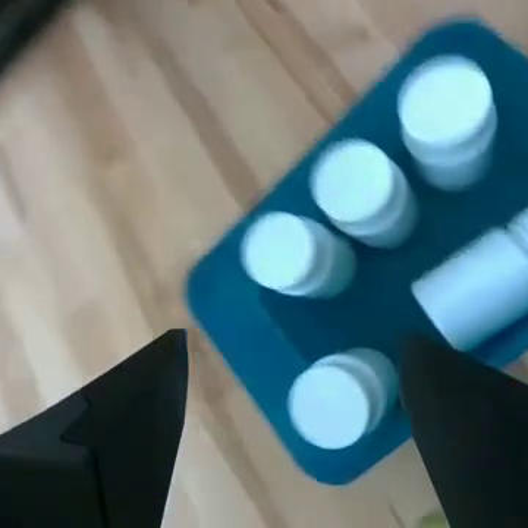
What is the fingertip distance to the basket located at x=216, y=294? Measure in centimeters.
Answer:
That's about 14.5cm.
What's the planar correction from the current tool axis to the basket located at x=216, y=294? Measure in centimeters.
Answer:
It's 2.9cm to the left and 4.3cm down in the gripper's frame.
